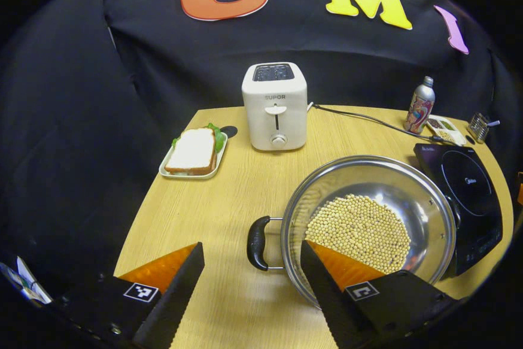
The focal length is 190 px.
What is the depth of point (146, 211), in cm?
32.2
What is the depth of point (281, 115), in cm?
33.2
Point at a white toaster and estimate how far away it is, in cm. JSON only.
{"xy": [273, 87], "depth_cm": 30.8}
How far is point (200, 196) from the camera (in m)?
0.339
